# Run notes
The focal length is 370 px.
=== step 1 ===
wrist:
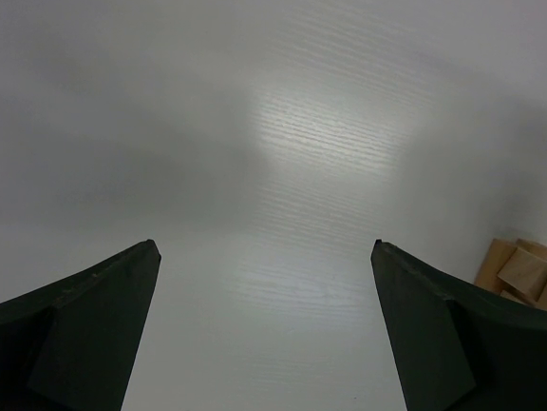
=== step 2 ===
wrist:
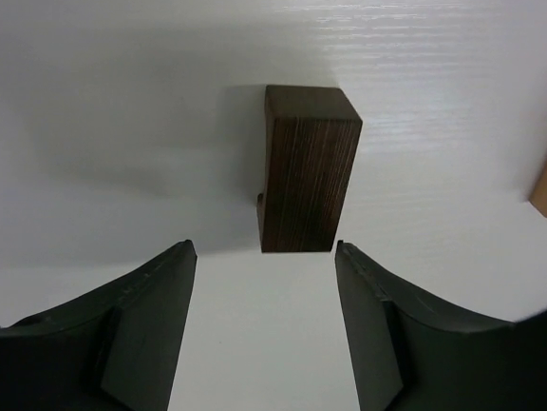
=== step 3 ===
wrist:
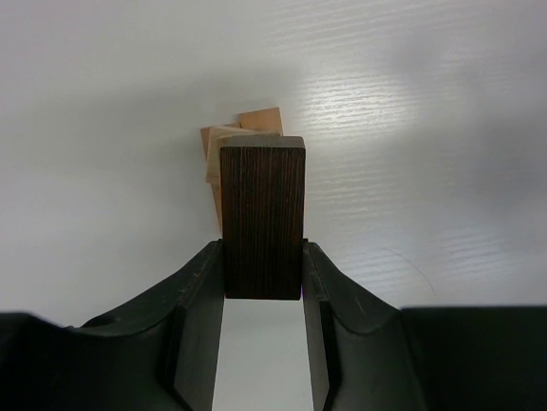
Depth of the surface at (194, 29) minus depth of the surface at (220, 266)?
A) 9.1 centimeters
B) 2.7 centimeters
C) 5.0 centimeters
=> A
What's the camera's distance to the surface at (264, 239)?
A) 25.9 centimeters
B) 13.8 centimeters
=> B
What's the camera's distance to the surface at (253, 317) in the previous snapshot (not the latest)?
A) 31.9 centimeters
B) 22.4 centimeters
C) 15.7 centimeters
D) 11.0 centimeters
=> B
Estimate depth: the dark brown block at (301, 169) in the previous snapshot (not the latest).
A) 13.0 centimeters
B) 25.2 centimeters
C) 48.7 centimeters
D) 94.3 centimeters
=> A
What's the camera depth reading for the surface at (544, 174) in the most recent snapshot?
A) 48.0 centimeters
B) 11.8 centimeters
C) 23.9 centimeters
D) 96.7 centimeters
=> C
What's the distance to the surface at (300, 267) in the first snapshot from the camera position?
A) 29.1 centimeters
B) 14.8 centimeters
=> A
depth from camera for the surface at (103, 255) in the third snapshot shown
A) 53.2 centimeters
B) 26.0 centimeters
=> B
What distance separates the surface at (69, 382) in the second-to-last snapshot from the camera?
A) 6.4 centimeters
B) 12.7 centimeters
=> A
